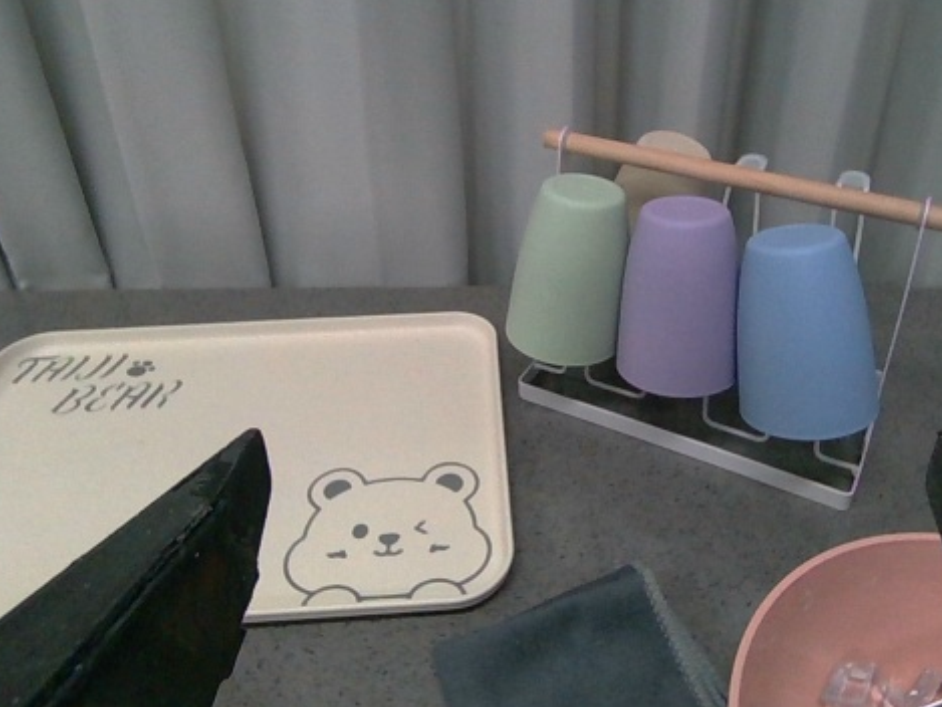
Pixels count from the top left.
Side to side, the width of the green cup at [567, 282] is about 0.067 m.
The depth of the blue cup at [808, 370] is 0.424 m.
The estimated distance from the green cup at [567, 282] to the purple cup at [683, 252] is 0.074 m.
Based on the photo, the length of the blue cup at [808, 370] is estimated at 0.116 m.
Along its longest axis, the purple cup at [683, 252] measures 0.117 m.
